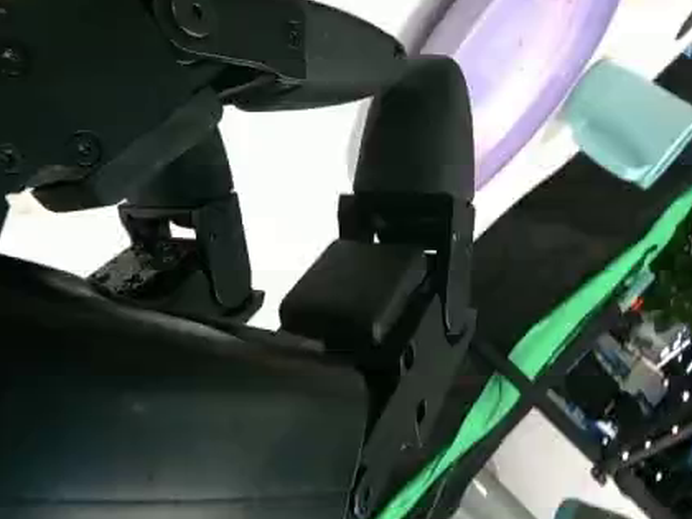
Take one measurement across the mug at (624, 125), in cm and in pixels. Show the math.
True size ≈ 8.4 cm
Endpoints: (599, 164), (654, 82)
Apparent size = √((654 − 599)² + (164 − 82)²) = 99 px
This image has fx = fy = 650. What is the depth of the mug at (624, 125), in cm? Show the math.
Depth = focal length × true size ÷ apparent size = 650 × 8.4 ÷ 99 = 55.2 cm
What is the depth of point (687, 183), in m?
1.045
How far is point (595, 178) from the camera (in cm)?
105.9
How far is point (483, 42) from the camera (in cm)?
35.0
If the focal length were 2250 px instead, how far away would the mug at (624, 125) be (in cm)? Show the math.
Depth = focal length × true size ÷ apparent size = 2250 × 8.4 ÷ 99 = 190.9 cm
